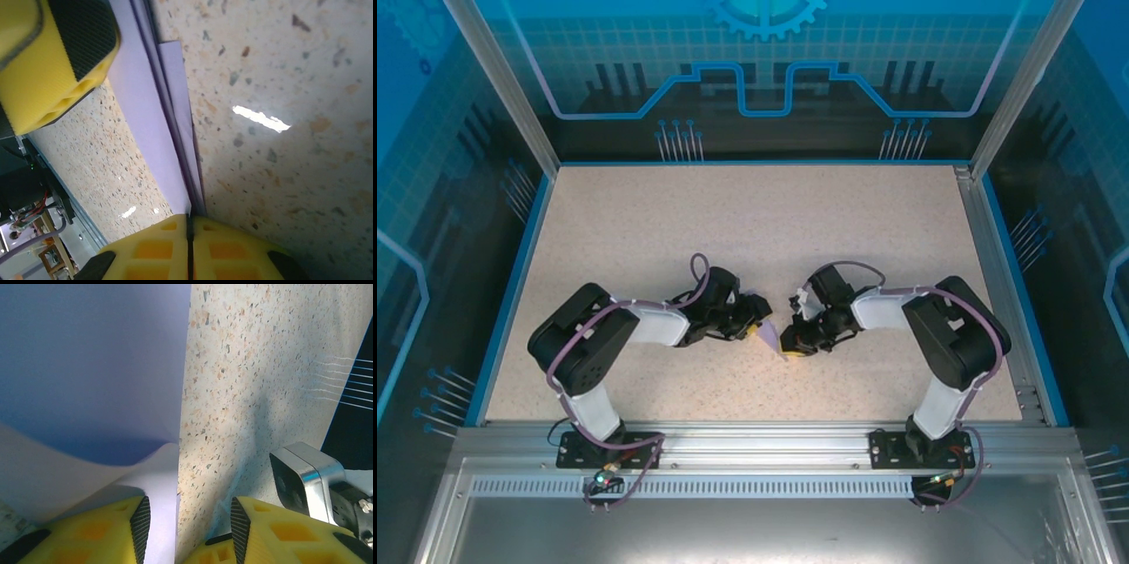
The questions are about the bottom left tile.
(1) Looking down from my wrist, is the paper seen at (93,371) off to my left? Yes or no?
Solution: yes
